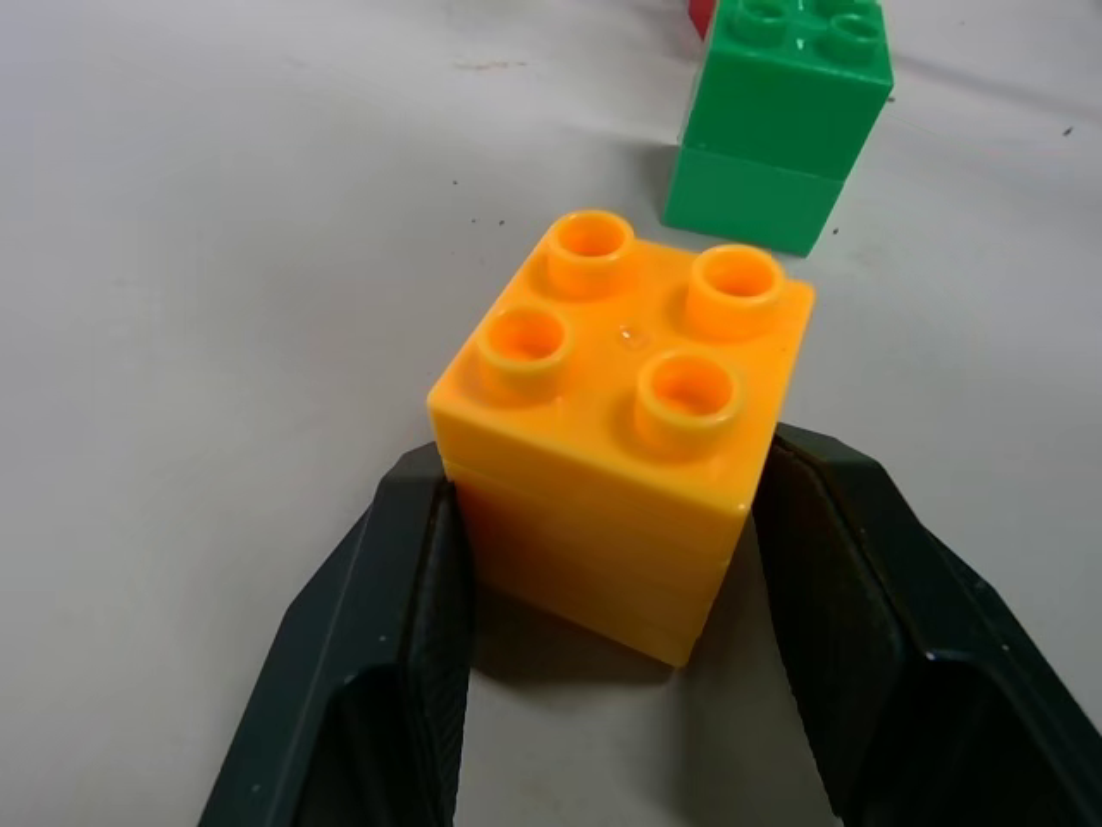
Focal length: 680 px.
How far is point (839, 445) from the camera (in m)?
0.086
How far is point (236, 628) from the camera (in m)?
0.088
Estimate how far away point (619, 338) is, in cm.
7.8
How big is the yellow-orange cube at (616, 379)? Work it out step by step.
Actual size ≈ 5.1 cm
Opposite edges: (533, 603), (666, 248)
Apparent size = √((666 − 533)² + (603 − 248)²) = 379 px
